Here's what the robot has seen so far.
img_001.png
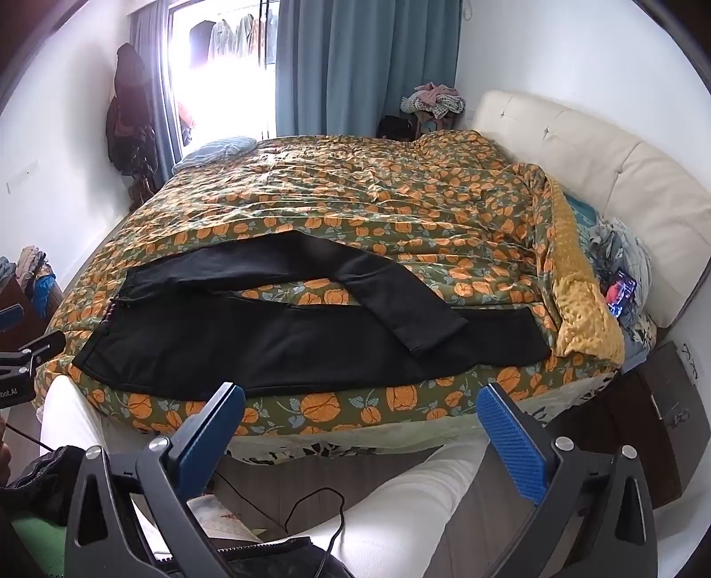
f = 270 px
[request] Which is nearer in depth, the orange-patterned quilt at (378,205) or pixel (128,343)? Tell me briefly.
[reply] Pretty sure it's pixel (128,343).
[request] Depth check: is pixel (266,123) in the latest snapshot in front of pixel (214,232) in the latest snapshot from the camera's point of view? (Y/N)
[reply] N
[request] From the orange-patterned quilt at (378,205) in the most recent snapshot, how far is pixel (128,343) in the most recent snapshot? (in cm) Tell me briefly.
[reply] Around 80.3cm.
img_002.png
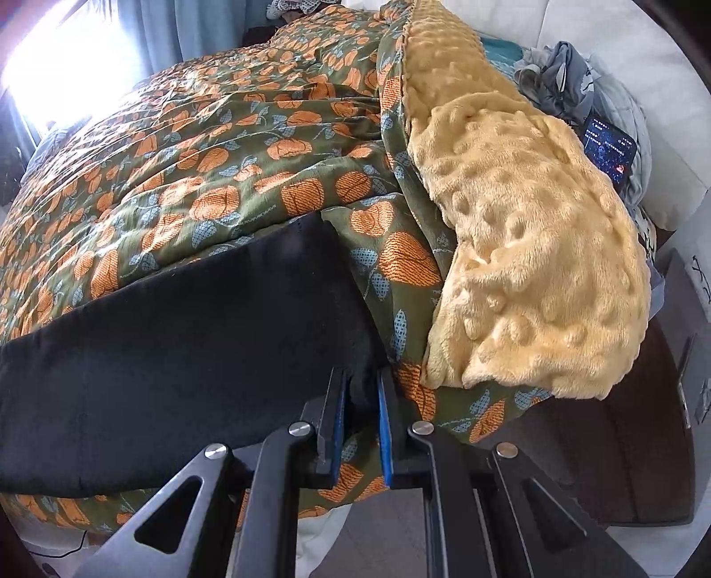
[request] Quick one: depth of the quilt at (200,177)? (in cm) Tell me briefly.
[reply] 22.9cm.
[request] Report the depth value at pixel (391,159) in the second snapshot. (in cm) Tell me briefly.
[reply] Around 18.1cm.
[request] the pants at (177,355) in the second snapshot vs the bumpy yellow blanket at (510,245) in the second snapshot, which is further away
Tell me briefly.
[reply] The pants is farther.
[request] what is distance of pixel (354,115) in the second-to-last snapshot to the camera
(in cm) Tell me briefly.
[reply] Roughly 203.4cm from the viewpoint.
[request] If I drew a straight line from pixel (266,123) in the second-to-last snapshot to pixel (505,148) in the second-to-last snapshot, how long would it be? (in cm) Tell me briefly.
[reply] Somewhere around 244.8cm.
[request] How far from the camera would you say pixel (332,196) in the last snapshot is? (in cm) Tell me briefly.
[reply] Depth: 20.3cm.
